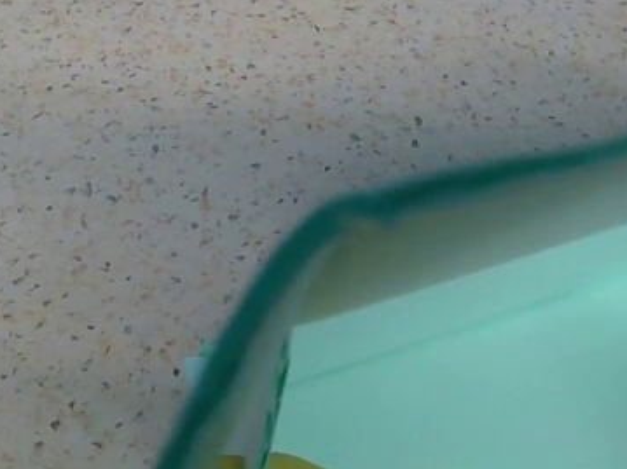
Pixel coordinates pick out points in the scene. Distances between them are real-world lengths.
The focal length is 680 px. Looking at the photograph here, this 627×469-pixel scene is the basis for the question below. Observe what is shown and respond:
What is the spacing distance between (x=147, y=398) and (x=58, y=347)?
3.1 cm

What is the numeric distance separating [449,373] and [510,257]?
0.04m

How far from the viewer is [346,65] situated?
27.6 centimetres

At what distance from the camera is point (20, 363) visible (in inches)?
7.45

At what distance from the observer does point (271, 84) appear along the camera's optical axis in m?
0.27

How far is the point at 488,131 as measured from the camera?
266 mm

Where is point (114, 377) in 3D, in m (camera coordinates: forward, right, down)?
(0.192, -0.058, 0.042)

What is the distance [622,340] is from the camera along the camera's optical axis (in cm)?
21.6

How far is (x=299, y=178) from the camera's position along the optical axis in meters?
0.24

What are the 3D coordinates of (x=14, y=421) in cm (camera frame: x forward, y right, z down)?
(18.0, -8.3, 5.2)

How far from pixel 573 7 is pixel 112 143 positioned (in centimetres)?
21.2

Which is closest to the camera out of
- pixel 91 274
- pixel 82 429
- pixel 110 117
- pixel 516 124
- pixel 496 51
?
pixel 82 429

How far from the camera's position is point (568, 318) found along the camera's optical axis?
8.60 inches

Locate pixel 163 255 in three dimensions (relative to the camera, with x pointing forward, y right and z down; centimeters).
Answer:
(21.6, -4.9, 0.7)

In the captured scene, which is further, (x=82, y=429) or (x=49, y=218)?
(x=49, y=218)

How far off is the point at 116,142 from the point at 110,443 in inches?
4.29

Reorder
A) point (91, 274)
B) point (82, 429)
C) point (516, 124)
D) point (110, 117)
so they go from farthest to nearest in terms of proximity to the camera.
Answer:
point (516, 124) > point (110, 117) > point (91, 274) > point (82, 429)

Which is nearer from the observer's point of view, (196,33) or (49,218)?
(49,218)

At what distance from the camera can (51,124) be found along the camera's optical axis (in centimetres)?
23.9

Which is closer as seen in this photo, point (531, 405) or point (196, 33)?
point (531, 405)

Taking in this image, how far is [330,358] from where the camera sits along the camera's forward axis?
0.645ft

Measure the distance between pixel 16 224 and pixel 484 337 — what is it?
15.3 cm

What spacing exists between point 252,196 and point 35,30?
11.8 centimetres
